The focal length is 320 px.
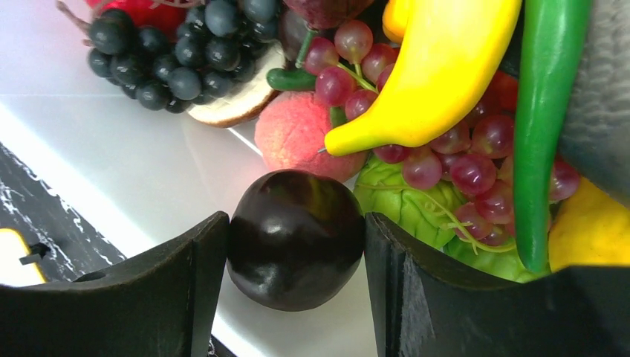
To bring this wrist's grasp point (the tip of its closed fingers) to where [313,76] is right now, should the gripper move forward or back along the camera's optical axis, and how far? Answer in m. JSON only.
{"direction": "forward", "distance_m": 0.019}

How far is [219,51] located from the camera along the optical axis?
0.178 m

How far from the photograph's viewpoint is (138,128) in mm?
197

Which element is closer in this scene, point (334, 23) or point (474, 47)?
point (474, 47)

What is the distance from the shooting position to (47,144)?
0.521 feet

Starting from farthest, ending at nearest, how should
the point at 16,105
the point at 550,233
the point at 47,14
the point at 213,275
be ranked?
1. the point at 47,14
2. the point at 16,105
3. the point at 550,233
4. the point at 213,275

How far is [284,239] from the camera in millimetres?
126

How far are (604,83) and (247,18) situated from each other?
0.509 feet

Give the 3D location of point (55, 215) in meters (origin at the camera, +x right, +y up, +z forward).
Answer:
(-0.399, -0.051, 0.488)

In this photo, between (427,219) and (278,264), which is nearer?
(278,264)

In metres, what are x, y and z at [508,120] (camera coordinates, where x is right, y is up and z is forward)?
(0.080, 0.025, 0.132)

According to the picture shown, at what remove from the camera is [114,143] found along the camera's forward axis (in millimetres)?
180

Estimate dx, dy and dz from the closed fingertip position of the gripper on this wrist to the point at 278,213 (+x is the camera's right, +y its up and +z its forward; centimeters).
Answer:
(-0.7, 0.5, -2.1)

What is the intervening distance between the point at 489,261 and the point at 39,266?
68.8 centimetres

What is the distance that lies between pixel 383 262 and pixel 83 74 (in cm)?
21.2

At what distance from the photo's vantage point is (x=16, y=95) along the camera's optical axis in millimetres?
169

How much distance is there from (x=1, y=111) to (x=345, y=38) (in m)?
0.175

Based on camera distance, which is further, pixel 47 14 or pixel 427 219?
pixel 47 14

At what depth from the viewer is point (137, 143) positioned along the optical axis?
0.616ft

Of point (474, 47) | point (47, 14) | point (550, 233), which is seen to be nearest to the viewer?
point (474, 47)

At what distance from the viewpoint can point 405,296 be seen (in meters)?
0.088

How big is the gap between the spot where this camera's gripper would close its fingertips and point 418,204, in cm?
6.3

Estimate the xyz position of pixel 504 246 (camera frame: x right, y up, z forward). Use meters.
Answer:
(0.091, -0.031, 0.153)

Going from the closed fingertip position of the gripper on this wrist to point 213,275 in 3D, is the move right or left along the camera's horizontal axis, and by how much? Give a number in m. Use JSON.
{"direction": "left", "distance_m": 0.030}

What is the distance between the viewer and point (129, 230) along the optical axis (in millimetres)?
148

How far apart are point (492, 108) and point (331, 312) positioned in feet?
0.399

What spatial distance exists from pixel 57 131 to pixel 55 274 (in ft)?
1.825
